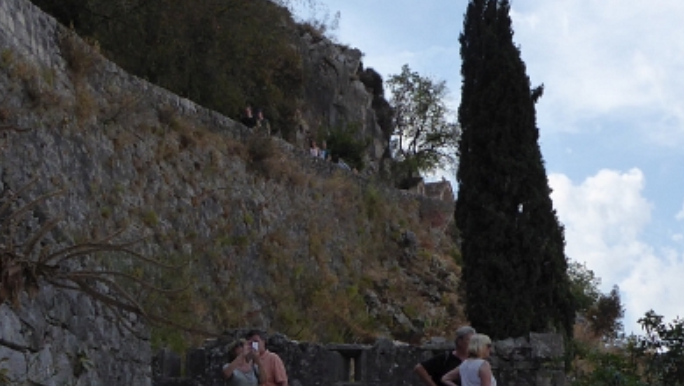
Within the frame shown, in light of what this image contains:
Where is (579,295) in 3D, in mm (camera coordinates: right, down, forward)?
(6212, 2685, 27846)

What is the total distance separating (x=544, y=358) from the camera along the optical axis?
41.3ft

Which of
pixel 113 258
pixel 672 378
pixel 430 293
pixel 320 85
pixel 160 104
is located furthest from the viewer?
pixel 320 85

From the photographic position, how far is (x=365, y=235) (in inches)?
1049

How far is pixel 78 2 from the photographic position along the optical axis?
19.4m

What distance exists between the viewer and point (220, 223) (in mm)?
19725

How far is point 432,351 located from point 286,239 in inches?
404

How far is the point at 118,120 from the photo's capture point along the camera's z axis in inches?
666

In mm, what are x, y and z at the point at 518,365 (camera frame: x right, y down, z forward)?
(2098, 2056, 12628)

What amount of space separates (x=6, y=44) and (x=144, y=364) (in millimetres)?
6325

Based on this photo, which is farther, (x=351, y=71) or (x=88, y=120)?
(x=351, y=71)

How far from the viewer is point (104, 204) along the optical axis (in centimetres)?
1567

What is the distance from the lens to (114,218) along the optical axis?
15.9m

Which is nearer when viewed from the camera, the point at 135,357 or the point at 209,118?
the point at 135,357

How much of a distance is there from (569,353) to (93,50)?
834 centimetres

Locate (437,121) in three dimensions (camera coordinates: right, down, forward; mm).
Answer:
(4951, -3655, 55729)

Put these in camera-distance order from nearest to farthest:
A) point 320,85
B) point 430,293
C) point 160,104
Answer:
1. point 160,104
2. point 430,293
3. point 320,85

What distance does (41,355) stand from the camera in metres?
6.88

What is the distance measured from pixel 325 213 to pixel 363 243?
195cm

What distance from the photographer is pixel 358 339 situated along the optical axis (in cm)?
2186

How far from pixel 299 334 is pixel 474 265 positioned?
3554mm

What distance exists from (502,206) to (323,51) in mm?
18403

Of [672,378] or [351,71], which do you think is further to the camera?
[351,71]
